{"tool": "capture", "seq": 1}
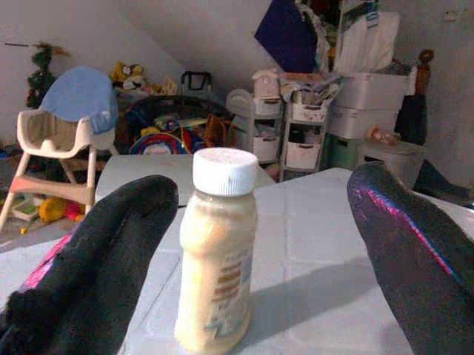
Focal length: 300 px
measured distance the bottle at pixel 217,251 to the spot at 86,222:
4.4 inches
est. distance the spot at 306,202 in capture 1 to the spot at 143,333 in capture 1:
12.4 inches
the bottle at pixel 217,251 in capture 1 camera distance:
6.8 inches
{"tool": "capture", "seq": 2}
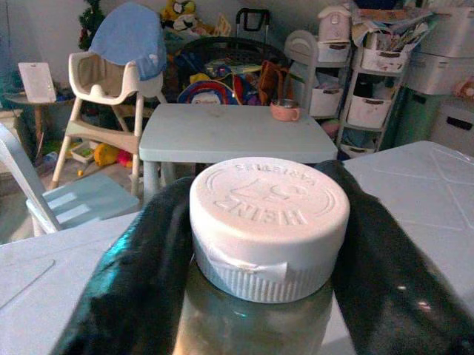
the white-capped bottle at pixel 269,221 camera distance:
2.5 inches
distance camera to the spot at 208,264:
2.6 inches
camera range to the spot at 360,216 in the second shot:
2.7 inches
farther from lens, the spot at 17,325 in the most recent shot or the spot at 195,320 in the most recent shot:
the spot at 17,325 in the most recent shot
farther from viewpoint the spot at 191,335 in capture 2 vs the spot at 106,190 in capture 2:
the spot at 106,190 in capture 2
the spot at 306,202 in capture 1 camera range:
18.5 inches
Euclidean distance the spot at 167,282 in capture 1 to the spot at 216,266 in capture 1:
4.6 inches
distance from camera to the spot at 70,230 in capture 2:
10.0 inches
